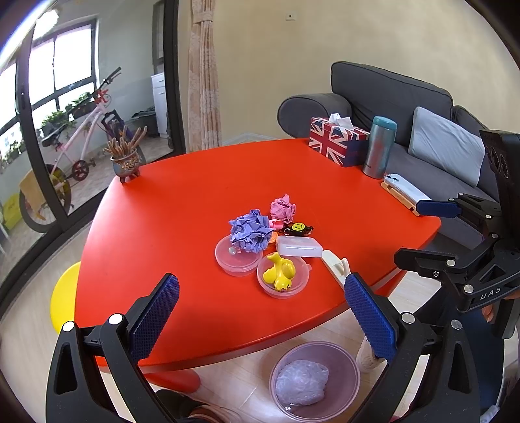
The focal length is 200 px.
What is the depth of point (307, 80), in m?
1.260
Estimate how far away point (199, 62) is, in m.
0.969
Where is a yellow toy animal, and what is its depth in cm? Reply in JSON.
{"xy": [280, 275], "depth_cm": 19.9}
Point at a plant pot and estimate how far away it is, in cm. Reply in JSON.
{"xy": [125, 166], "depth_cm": 39.3}
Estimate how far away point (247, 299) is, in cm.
22.1
